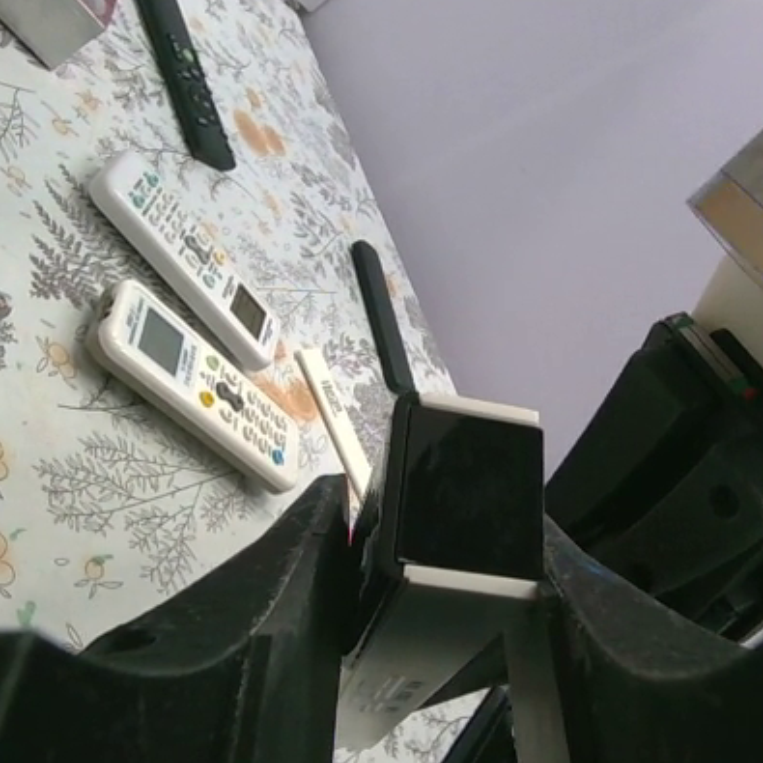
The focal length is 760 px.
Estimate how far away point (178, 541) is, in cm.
33.6
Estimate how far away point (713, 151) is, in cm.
75.7
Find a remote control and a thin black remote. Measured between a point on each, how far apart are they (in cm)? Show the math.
Remote control: pixel (140, 340), depth ≈ 33.2 cm
Thin black remote: pixel (167, 28), depth ≈ 50.6 cm
Difference in the image plane ≈ 23.3 cm
Depth difference = 50.6 - 33.2 = 17.4 cm
Straight-line distance = √(difference in the image plane² + depth difference²) = √(23.3² + 17.4²) = 29.1 cm
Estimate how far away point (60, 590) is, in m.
0.27
